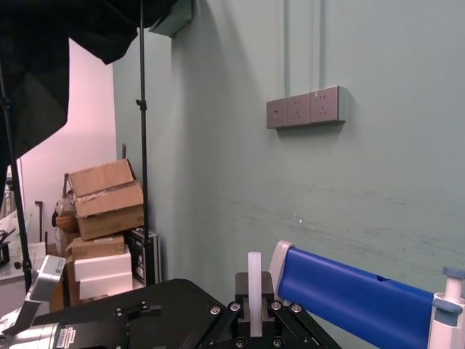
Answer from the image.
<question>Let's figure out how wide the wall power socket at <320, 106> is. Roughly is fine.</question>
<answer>85 millimeters wide.</answer>
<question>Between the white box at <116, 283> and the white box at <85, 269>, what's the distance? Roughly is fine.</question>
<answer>Somewhere around 191 millimeters.</answer>
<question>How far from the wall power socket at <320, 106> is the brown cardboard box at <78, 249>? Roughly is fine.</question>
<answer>Just about 1524 millimeters.</answer>
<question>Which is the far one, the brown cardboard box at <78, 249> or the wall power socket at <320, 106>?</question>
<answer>The brown cardboard box is the more distant one.</answer>
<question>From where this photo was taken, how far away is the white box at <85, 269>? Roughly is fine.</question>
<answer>Its depth is about 1587 millimeters.</answer>
